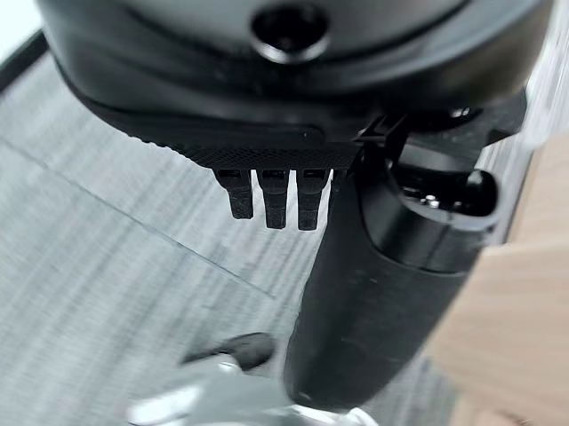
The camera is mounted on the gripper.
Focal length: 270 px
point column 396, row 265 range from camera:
0.059 meters
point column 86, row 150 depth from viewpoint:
0.479 meters
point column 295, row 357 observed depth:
0.096 meters
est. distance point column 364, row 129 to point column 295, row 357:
0.080 meters
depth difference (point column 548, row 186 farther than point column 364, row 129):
0.651 meters
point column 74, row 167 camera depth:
0.471 meters
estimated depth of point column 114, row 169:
0.488 meters
